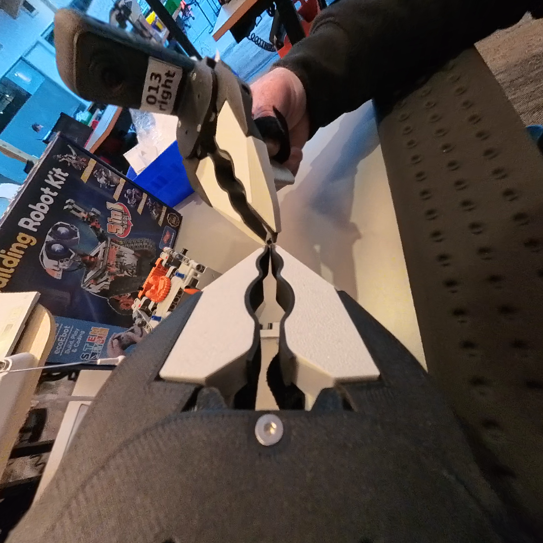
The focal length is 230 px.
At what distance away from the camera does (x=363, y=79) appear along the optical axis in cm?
23.3

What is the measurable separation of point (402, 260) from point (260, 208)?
0.474ft

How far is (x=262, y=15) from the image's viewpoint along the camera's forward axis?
2077 millimetres

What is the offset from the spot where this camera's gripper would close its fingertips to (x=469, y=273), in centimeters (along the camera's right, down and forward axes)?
(14.0, 1.7, 0.9)

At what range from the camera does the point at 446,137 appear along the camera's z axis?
0.207 meters

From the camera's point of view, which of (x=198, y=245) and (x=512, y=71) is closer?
(x=198, y=245)

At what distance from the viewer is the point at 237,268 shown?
0.110 meters

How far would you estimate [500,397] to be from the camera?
0.132 m

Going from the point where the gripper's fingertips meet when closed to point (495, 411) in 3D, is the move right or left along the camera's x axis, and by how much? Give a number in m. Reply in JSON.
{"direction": "right", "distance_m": 0.129}

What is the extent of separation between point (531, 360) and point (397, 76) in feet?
0.943

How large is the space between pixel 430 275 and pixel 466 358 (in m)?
0.061

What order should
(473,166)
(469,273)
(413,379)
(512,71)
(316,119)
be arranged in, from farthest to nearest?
(512,71)
(316,119)
(473,166)
(469,273)
(413,379)

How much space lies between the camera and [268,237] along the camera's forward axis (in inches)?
6.08

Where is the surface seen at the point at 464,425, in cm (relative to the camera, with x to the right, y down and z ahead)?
(11.6, 9.3, 13.7)

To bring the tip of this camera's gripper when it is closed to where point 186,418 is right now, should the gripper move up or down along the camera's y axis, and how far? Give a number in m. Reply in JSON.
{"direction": "down", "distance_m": 0.048}

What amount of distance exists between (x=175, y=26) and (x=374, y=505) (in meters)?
1.693

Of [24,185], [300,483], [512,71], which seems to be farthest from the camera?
[512,71]

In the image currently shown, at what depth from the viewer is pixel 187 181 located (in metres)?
0.493

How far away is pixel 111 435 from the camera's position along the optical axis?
0.169 feet

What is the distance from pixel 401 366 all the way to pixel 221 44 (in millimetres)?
4668

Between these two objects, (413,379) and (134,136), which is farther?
(134,136)

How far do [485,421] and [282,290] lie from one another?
144 millimetres

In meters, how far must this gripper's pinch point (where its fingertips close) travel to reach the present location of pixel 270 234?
0.009

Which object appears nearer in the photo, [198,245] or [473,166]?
[473,166]

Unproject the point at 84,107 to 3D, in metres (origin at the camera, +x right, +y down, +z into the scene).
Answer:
(-3.475, -3.049, 4.232)

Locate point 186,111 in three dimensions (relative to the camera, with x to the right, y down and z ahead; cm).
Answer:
(-7.4, -13.9, 19.8)

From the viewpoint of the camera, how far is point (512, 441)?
12.3 cm
